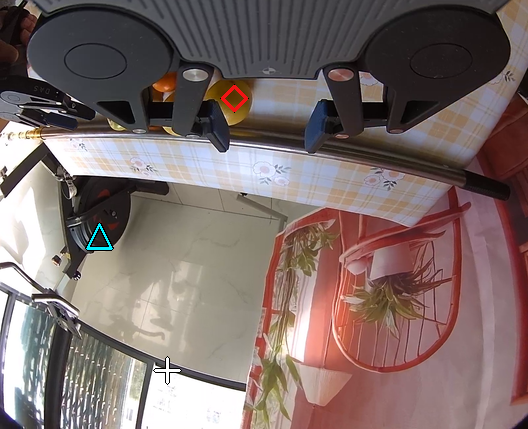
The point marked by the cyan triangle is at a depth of 1.12 meters.
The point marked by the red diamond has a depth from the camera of 0.25 meters.
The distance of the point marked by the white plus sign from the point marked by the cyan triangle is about 0.88 meters.
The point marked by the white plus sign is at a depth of 1.13 meters.
